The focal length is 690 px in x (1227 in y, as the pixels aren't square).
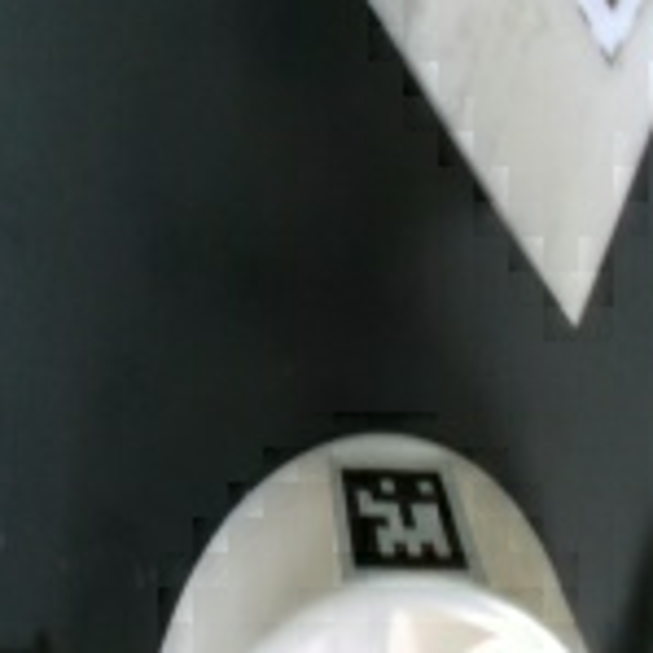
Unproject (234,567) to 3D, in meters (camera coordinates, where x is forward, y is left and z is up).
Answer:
(0.133, 0.018, -0.026)

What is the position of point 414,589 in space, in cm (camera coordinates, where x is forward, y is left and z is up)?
(11.6, -1.5, -2.5)

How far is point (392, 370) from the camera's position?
14.0 centimetres

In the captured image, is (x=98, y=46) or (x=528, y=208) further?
(x=98, y=46)

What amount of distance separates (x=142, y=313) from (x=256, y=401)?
0.024 metres

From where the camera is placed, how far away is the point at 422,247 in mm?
136

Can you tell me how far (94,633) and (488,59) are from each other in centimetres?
10.5

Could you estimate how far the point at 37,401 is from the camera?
13.5 cm

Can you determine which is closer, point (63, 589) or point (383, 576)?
point (383, 576)

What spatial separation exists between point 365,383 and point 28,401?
0.067 meters

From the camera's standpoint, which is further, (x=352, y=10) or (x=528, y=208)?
(x=352, y=10)

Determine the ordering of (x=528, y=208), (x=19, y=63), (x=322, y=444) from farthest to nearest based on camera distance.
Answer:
(x=322, y=444)
(x=19, y=63)
(x=528, y=208)

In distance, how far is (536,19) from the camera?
0.094 meters

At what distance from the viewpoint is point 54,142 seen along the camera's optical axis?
4.93 inches

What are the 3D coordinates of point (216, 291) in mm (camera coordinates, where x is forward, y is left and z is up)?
(134, 21, 4)

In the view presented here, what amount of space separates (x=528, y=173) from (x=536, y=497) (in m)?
0.063

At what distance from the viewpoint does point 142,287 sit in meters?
0.132

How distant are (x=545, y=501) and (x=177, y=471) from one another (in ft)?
0.256

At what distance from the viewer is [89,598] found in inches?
5.68

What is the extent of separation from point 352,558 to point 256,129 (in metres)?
0.047

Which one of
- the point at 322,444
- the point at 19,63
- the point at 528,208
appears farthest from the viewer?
the point at 322,444

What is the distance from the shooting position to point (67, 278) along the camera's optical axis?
0.131m

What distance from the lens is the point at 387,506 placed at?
131 millimetres
